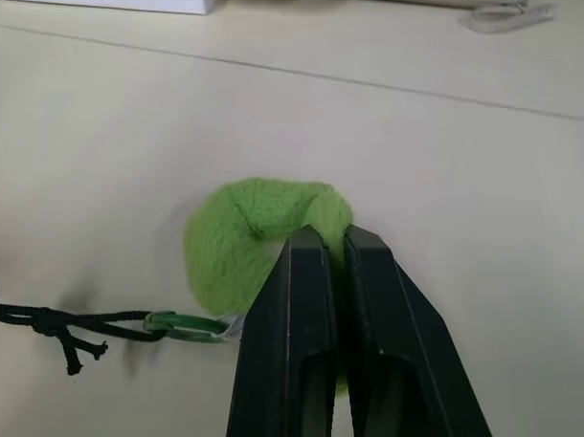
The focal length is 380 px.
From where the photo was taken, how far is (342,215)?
0.101m

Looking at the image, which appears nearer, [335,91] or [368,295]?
[368,295]

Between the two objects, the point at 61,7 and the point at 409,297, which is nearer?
the point at 409,297

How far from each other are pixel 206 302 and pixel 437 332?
0.062 meters

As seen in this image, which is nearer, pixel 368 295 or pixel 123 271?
pixel 368 295

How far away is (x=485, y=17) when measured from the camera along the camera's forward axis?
279 mm

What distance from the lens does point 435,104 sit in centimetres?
21.3

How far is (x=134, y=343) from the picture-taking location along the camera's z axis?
4.70 inches

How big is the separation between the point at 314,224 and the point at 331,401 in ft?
0.159

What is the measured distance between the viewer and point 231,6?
29.6cm

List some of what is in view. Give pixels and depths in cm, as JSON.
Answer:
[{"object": "green tag", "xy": [259, 236], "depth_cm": 11.1}]

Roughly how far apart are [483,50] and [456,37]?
23mm

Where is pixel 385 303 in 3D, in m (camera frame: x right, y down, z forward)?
(0.016, 0.015, 0.066)

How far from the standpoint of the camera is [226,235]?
10.5cm

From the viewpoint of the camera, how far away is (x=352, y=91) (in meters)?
0.221

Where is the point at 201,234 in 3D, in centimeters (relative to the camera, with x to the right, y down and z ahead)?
(-2.5, 0.5, 10.6)

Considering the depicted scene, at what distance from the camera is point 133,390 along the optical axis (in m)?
0.111

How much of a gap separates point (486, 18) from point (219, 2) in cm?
20.7
